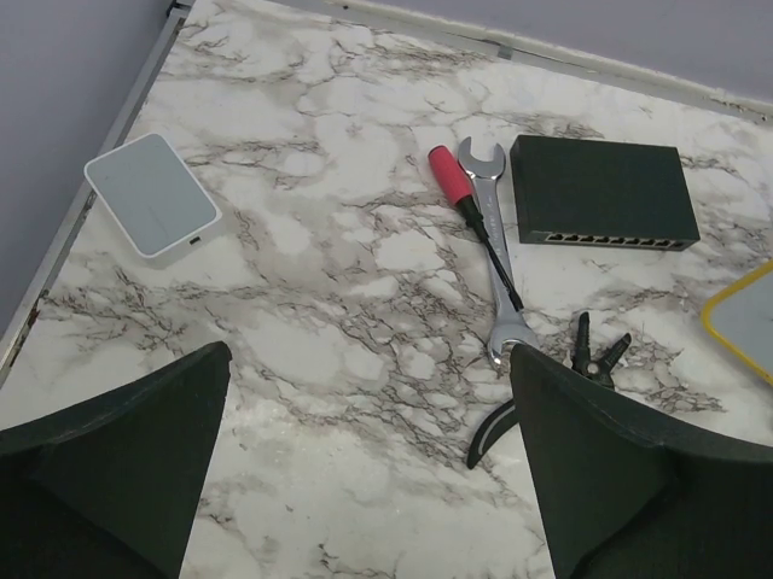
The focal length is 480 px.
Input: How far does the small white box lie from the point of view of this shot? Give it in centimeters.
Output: 37.7 cm
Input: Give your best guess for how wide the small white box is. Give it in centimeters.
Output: 7.1 cm
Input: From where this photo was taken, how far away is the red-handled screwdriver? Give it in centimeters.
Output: 41.4 cm
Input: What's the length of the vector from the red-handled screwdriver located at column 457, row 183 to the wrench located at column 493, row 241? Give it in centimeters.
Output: 6.0 cm
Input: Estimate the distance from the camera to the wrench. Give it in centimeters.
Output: 41.1 cm
